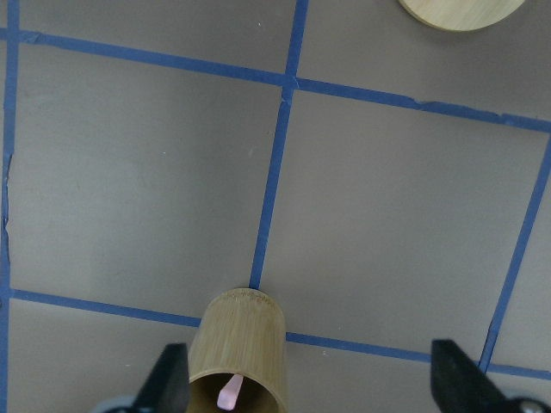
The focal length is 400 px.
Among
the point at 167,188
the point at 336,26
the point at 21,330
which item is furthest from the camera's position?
the point at 21,330

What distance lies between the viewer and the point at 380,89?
0.345m

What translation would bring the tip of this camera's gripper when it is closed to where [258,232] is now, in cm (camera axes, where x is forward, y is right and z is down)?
(21.5, -2.9, -3.3)

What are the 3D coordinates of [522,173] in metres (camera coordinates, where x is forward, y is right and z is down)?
(0.360, 0.220, -0.030)

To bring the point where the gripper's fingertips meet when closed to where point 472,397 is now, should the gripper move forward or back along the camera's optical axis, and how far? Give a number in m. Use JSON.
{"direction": "back", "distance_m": 0.045}

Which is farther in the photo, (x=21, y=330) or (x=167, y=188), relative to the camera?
(x=21, y=330)

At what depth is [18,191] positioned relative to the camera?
0.368 meters

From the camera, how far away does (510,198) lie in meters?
0.365

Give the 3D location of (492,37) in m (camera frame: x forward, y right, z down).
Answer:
(0.334, 0.180, -0.142)

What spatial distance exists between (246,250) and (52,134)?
0.665ft

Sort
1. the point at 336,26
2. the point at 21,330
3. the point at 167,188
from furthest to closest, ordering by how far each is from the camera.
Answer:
1. the point at 21,330
2. the point at 167,188
3. the point at 336,26

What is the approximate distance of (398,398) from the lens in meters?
0.413

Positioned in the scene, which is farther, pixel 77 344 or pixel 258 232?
pixel 77 344

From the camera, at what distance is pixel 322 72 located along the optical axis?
342 millimetres

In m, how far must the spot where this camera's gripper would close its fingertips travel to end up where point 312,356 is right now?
0.261

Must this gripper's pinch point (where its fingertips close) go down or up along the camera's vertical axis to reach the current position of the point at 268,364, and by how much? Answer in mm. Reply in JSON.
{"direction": "down", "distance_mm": 55}

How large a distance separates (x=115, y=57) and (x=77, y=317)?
0.822ft

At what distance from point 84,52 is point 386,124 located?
0.266 m

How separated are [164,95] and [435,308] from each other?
32.1 cm

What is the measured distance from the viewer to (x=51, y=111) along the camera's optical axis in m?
0.352

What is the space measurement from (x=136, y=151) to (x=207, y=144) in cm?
6.4

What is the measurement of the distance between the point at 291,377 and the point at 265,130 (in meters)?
0.249

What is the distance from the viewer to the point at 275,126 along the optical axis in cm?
35.2

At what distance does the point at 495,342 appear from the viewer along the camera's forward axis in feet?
1.305

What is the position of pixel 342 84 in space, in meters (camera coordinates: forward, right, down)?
(0.344, 0.056, -0.105)

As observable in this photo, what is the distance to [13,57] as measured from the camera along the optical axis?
34.2cm

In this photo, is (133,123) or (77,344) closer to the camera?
(133,123)
